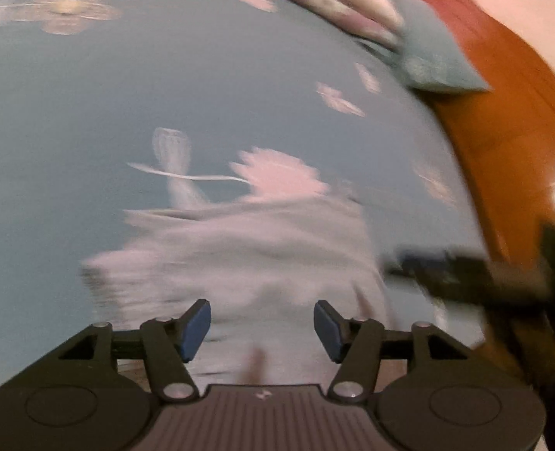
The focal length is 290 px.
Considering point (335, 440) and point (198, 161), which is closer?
point (335, 440)

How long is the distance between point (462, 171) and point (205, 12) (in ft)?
3.21

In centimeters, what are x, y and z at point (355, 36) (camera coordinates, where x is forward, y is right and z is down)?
(85.8, 29.0, -68.9)

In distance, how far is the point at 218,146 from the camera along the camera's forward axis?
0.31 metres

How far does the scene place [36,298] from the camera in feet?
0.51

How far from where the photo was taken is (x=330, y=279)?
0.986ft

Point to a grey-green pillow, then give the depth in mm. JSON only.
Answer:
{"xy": [432, 54], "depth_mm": 836}

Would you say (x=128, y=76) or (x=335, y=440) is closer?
(x=335, y=440)

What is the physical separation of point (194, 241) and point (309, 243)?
4.66 inches

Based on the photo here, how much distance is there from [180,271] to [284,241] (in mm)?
103

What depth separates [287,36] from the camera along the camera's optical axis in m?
0.55

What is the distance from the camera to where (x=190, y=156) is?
28.6 centimetres

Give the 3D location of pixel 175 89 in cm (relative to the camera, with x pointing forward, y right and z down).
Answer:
(30.8, -12.3, -16.8)

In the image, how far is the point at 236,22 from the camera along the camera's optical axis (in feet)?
1.51

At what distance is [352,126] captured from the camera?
1.729 feet

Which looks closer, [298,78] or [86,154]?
[86,154]

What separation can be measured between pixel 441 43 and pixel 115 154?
119.6 cm

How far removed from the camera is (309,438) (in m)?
0.04
